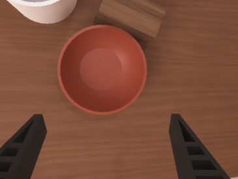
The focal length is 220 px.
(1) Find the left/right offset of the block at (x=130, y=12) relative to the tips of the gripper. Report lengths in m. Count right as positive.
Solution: 0.016
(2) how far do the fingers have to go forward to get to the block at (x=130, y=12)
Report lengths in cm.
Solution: 13.1
